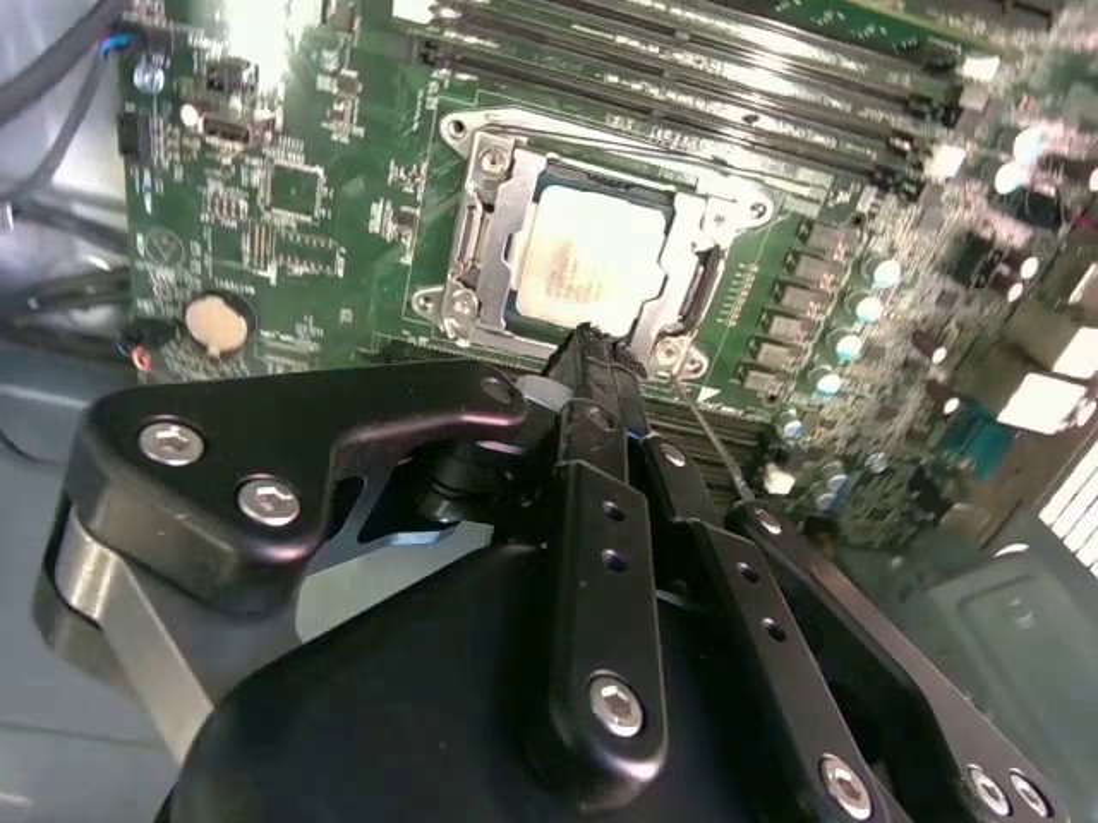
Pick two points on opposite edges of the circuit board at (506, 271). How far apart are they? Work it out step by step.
Actual size ≈ 30.0 cm
Endpoints: (134, 271), (1086, 271)
Apparent size = 1086 − 134 = 952 px
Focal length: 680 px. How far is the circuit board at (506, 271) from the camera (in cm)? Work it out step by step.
Depth = focal length × actual size / apparent size = 680 × 30.0 / 952 = 21.4 cm
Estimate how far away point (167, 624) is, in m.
0.064
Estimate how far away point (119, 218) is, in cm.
22.7
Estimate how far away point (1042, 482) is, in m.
0.222
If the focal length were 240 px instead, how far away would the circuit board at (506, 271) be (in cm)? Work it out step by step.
Depth = focal length × actual size / apparent size = 240 × 30.0 / 952 = 7.6 cm
